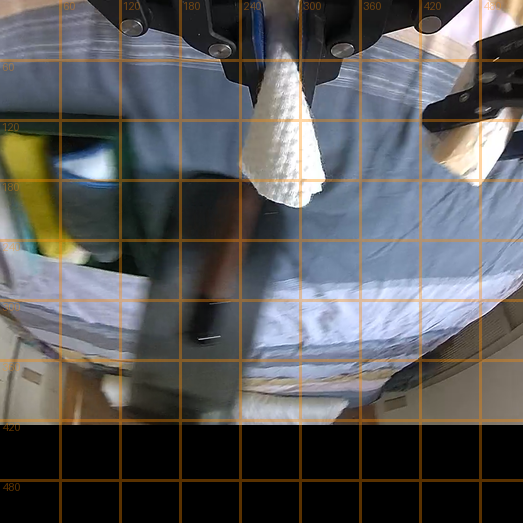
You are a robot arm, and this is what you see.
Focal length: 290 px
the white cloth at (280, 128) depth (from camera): 8.8cm
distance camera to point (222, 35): 6.6cm
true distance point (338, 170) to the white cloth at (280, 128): 19.0cm
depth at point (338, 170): 26.5cm
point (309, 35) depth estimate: 6.7cm
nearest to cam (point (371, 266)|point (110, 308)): point (371, 266)
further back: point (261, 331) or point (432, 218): point (261, 331)
